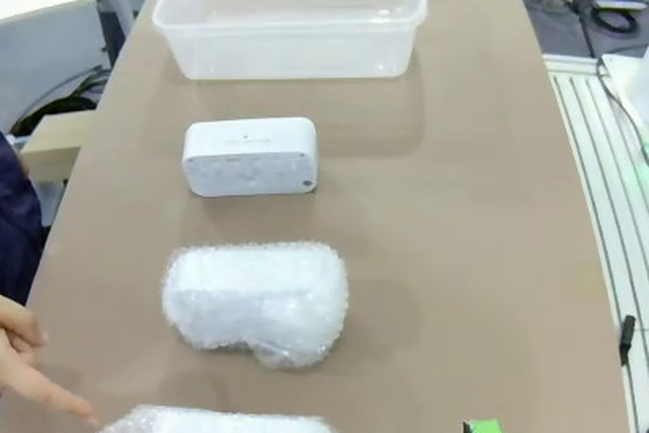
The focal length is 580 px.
max dimension of the bare white clock at <248, 157> (centimeters)	13.3
gripper opening for the bare white clock at <248, 157> (centimeters)	8.1
estimated depth of the bare white clock at <248, 157> (centimeters)	55.6
